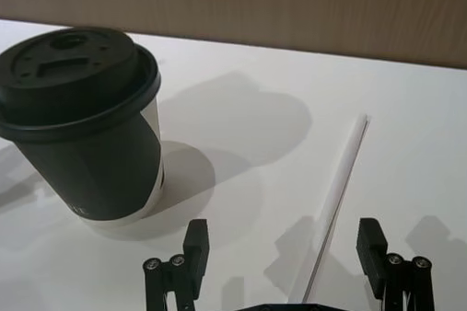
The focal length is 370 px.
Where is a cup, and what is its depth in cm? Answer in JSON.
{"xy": [69, 94], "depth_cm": 16.5}
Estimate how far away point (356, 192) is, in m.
0.258
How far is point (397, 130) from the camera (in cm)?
30.9
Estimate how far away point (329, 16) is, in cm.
38.0
